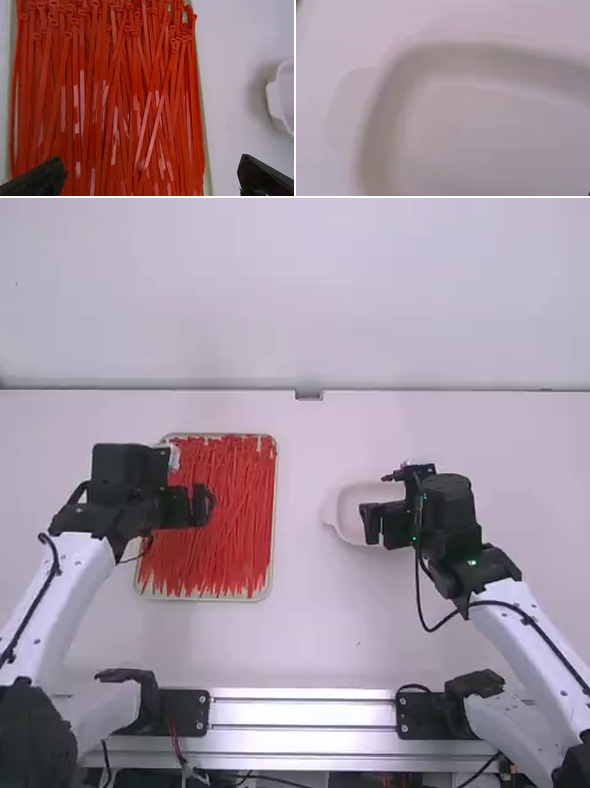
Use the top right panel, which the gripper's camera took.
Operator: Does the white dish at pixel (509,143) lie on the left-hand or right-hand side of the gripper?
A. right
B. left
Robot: A
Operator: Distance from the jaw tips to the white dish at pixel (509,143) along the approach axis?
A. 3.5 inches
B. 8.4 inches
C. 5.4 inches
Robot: C
